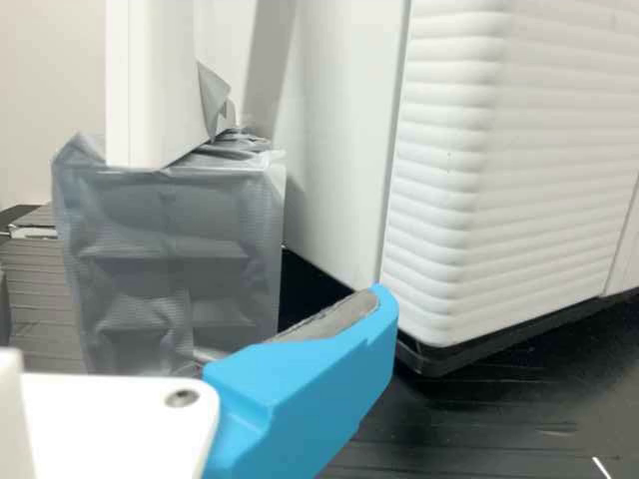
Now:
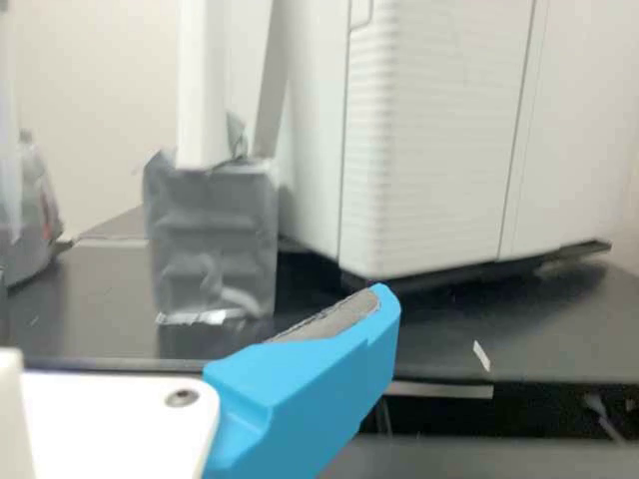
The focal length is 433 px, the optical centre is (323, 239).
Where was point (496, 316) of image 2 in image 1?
[603, 388]
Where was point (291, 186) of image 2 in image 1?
[298, 178]
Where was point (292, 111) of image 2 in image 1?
[302, 65]
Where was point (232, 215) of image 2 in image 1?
[207, 239]
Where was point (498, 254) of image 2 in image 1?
[605, 290]
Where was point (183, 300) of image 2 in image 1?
[132, 363]
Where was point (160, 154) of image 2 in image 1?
[78, 139]
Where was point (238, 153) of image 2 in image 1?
[219, 128]
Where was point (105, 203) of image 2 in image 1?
hidden
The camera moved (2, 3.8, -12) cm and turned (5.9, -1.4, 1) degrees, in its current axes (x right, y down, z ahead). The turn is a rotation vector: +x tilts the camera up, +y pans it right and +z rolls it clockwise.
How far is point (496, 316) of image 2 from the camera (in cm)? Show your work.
In image 1: (603, 388)
Lens distortion: small
Without the rotation = (603, 388) rotated by (-5.9, 1.4, -1) degrees = (634, 438)
Shift in x = 634 - 496 = 138 px
Pixels from centre = 634 - 323 = 311 px
Depth = (focal length * move right - pixels from centre * move ahead) / shift = (433 * 2 - 311 * (-12)) / 138 = (866 - (-3732)) / 138 = 4598 / 138 = 33.3 cm
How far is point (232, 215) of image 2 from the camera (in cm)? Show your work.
In image 1: (207, 239)
Lens distortion: small
Without the rotation = (207, 239) rotated by (-5.9, 1.4, -1) degrees = (218, 286)
Shift in y = 286 - 215 = 71 px
Pixels from centre = 286 - 239 = 47 px
Depth = (focal length * move down - pixels from centre * move ahead) / shift = (433 * 3.8 - 47 * (-12)) / 71 = (1645.4 - (-564)) / 71 = 2209.4 / 71 = 31.1 cm
